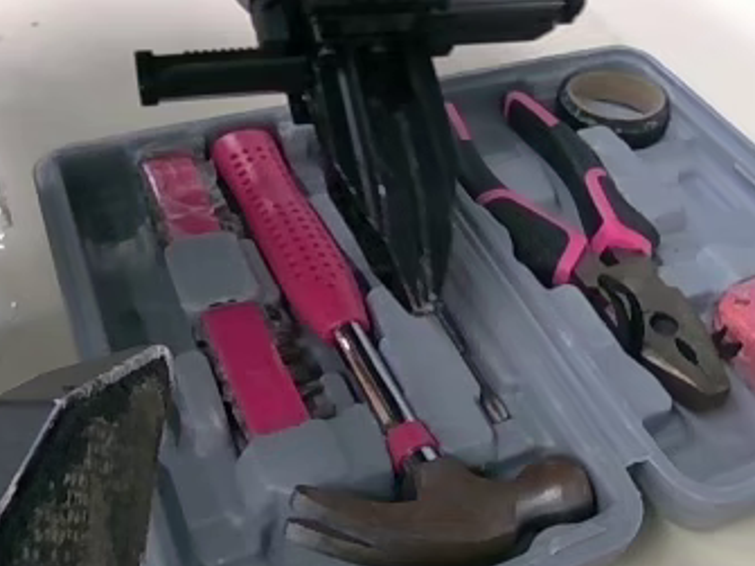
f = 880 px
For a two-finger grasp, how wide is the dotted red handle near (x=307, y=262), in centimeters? About 2.1 cm
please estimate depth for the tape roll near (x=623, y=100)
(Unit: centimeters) About 33.7 cm
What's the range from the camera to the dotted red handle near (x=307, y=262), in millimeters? About 264 mm
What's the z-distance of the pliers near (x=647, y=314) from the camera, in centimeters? About 25.7 cm
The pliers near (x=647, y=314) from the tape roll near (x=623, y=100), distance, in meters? About 0.116 m
